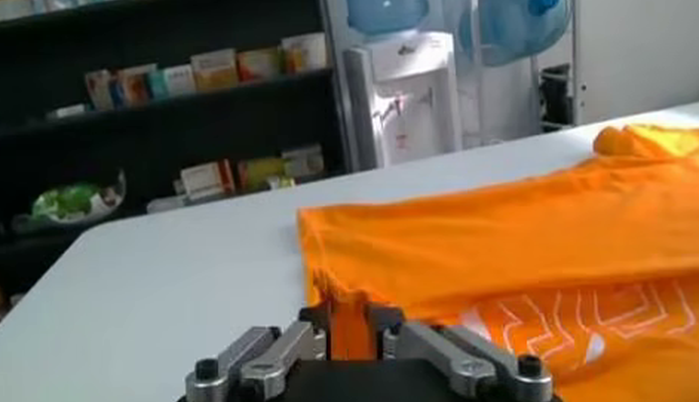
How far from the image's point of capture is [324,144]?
1.885m

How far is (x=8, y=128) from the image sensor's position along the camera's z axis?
152.3cm

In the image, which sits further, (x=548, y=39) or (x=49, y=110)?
(x=49, y=110)

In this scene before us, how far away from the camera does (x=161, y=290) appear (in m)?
0.420

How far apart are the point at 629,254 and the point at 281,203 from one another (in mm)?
358

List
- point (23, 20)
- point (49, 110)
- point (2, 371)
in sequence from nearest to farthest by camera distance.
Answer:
1. point (2, 371)
2. point (23, 20)
3. point (49, 110)

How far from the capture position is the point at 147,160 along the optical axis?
1804 mm

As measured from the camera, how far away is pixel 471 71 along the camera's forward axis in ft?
5.878

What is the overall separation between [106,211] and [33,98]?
0.498 metres

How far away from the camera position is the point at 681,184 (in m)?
0.441

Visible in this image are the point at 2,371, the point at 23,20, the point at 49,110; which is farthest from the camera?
the point at 49,110

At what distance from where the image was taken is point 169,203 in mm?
1701

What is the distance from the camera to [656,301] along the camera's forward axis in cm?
30.1

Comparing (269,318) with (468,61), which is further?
(468,61)

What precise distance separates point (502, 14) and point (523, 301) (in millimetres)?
1401

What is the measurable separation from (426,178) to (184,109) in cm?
142.0

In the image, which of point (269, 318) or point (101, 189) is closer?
point (269, 318)

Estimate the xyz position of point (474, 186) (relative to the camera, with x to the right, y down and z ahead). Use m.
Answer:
(0.131, -0.016, 0.523)

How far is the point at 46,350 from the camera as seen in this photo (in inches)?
14.04

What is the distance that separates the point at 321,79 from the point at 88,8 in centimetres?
78.7

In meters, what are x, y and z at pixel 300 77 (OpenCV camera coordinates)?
(-0.160, -0.397, 1.567)

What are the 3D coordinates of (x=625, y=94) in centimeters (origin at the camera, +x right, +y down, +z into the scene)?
(115.4, -44.7, 207.5)

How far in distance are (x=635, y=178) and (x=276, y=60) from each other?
1.419 m
